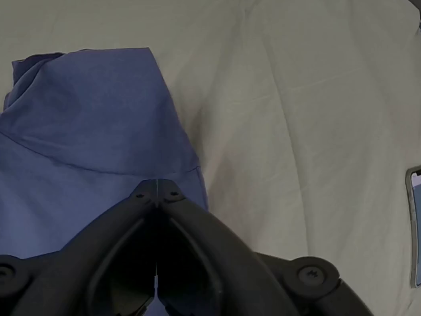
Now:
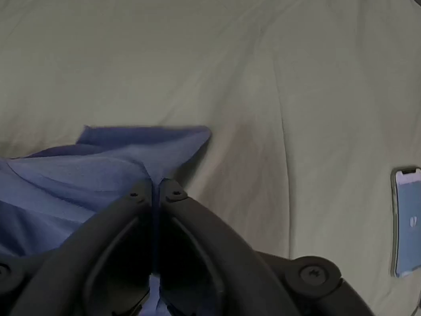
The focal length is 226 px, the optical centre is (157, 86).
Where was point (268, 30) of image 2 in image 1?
[253, 11]
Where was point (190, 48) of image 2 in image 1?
[161, 30]
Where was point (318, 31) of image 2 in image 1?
[309, 15]
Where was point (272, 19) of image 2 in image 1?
[256, 0]
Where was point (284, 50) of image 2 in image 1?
[275, 33]
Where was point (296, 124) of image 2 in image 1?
[303, 121]
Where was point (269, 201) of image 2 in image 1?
[282, 225]
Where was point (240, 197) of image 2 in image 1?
[244, 224]
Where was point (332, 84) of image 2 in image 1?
[335, 72]
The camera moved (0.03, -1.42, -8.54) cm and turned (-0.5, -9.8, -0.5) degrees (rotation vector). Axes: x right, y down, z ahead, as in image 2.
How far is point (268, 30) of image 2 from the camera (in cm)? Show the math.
In image 1: (253, 11)
Lens distortion: too large to triangulate
Depth: about 36.9 cm
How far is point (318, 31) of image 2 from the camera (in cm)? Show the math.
In image 1: (309, 15)
Lens distortion: too large to triangulate
Depth: about 34.2 cm
